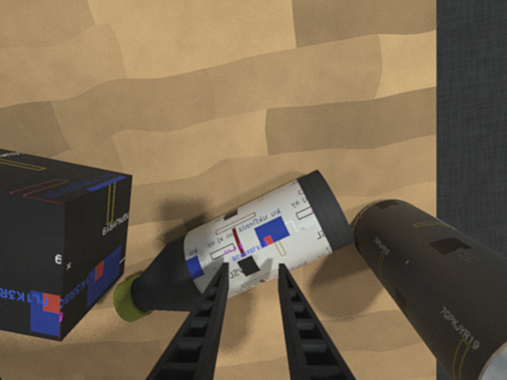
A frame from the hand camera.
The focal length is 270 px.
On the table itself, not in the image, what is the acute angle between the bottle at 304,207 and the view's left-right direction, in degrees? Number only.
27
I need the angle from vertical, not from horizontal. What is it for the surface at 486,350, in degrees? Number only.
0
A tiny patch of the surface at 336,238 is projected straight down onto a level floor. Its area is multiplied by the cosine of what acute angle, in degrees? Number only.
21
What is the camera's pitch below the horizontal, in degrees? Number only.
76
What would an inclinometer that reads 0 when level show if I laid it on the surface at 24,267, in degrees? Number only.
0
